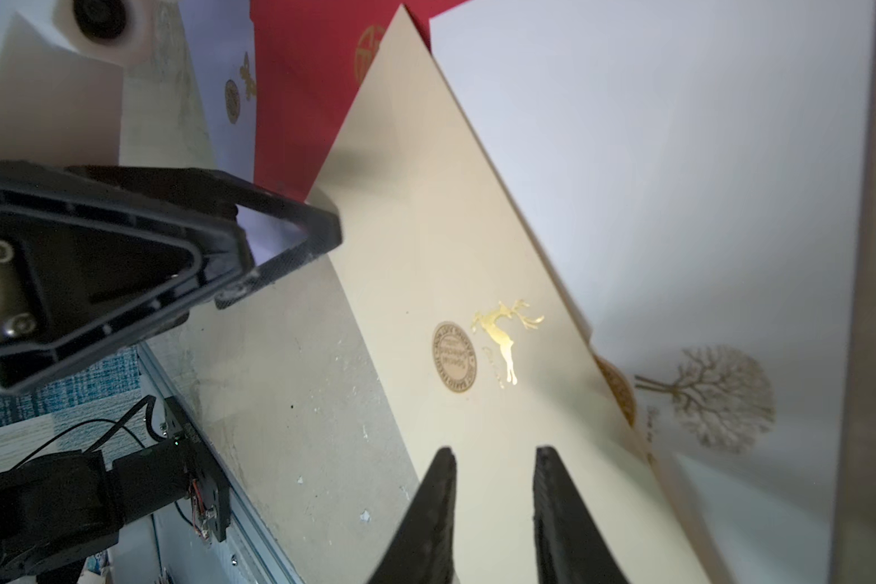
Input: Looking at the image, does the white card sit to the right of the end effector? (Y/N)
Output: Y.
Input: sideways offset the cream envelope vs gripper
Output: Left by 26 mm.
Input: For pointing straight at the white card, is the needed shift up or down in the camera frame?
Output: Up.
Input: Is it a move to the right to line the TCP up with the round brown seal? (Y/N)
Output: N.
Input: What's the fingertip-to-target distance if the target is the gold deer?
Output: 43 mm.
